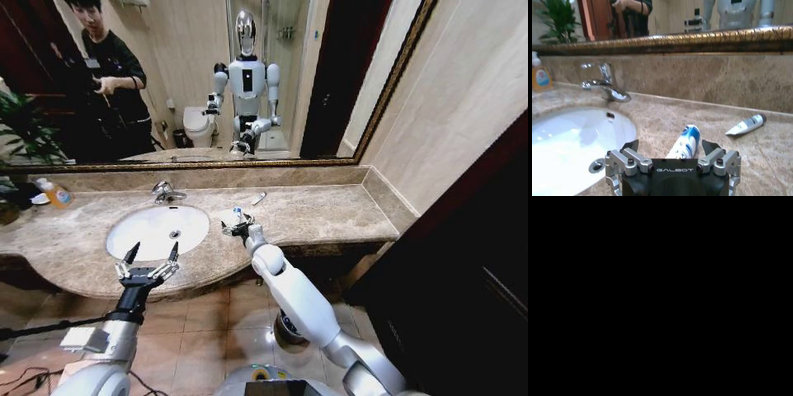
1. Does the smaller white tube seen at column 746, row 124 appear deeper in the image than the white-blue tube seen at column 686, row 141? Answer yes or no.
Yes.
2. Does pixel column 719, row 91 appear deeper in the image than pixel column 599, row 32? Answer yes or no.
No.
3. Does pixel column 629, row 123 appear deeper in the image than pixel column 739, row 39? Answer yes or no.
Yes.
4. Does pixel column 735, row 60 appear deeper in the image than pixel column 767, row 141? Answer yes or no.
Yes.
